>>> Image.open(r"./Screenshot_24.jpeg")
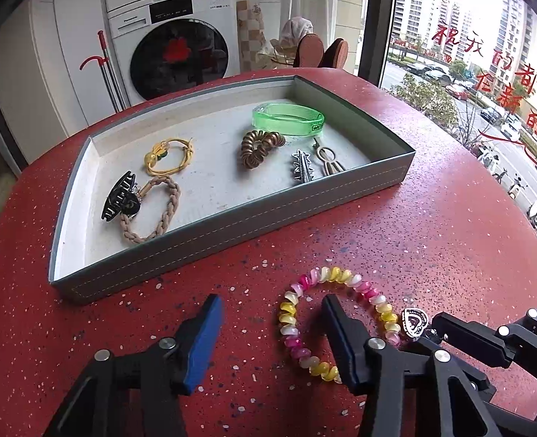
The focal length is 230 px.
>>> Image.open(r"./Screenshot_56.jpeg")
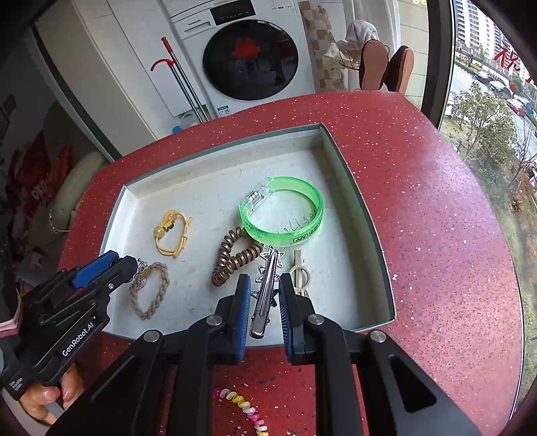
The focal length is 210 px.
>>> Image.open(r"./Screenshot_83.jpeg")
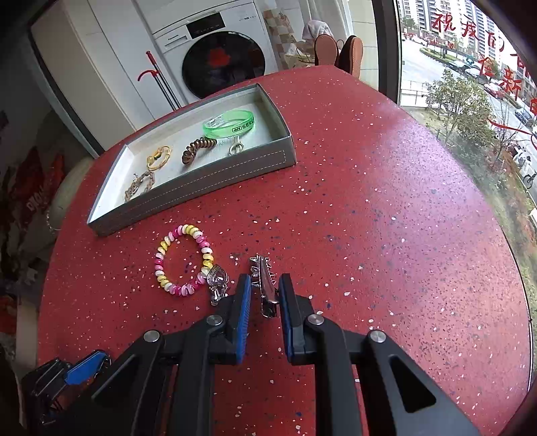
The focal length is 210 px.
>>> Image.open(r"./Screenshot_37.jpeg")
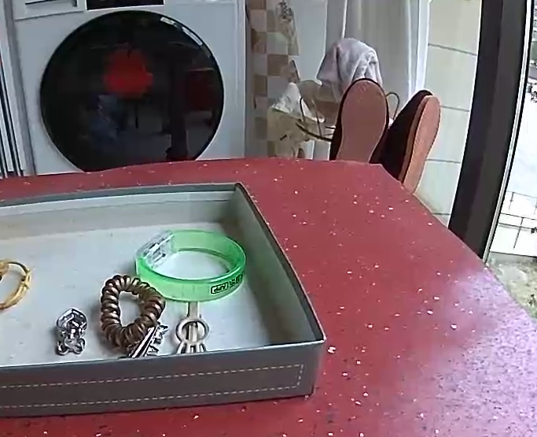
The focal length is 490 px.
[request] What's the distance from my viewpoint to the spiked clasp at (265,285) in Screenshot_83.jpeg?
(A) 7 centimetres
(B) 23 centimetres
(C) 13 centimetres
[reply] C
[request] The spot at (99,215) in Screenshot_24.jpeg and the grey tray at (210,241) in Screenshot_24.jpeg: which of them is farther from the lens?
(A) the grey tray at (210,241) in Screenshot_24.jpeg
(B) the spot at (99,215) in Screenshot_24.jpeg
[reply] B
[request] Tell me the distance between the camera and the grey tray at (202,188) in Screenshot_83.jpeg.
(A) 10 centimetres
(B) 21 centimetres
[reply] B
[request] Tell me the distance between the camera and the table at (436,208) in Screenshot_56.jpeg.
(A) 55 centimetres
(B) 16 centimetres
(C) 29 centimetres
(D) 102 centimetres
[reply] B
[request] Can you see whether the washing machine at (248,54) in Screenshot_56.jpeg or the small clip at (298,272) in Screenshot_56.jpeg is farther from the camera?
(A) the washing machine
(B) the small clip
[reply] A
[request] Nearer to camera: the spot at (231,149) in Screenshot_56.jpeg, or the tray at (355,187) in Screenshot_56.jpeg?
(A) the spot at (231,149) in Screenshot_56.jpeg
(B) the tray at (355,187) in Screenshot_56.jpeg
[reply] B
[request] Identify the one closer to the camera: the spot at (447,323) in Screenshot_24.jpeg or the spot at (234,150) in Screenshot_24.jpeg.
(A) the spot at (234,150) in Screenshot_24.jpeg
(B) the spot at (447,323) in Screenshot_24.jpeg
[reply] B
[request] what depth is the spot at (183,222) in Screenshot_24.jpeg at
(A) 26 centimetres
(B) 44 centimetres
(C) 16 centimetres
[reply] C
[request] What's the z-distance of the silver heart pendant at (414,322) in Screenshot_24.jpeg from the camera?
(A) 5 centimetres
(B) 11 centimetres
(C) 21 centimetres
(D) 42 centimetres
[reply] B
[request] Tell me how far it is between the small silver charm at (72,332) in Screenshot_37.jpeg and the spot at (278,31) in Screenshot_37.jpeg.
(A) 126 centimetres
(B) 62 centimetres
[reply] A
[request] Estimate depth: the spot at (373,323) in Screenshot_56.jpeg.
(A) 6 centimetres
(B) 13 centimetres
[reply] B
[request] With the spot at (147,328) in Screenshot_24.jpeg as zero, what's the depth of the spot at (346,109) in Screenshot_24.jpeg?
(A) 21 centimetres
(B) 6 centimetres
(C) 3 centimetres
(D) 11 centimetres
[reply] D
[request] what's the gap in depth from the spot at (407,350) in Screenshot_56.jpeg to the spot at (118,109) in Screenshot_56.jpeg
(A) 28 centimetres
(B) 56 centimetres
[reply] B
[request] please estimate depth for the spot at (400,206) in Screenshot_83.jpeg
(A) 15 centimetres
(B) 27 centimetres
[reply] A
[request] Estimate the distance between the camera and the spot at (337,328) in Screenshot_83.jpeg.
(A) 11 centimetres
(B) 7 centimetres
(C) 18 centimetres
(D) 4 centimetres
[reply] B
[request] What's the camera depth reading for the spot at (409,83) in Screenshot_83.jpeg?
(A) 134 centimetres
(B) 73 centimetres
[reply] A
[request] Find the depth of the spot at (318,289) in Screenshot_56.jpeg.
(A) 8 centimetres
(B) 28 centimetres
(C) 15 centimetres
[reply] C
